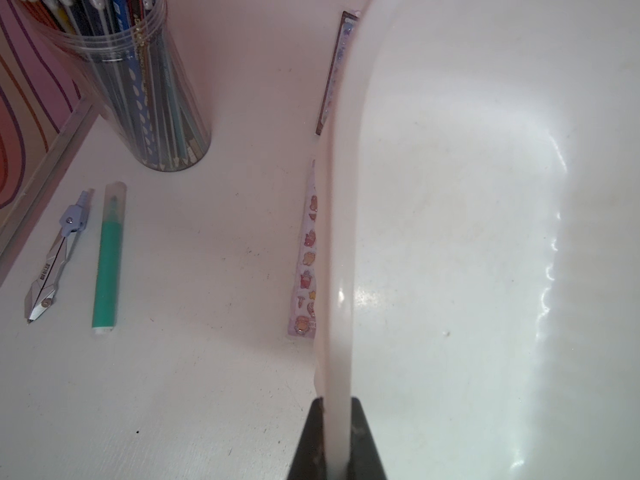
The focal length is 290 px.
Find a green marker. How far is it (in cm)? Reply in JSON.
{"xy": [103, 321], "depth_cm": 26.3}
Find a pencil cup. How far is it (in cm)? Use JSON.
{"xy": [124, 63], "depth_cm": 19.5}
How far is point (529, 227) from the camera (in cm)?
15.8
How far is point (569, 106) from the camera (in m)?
0.14
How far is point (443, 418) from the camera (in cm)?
15.7
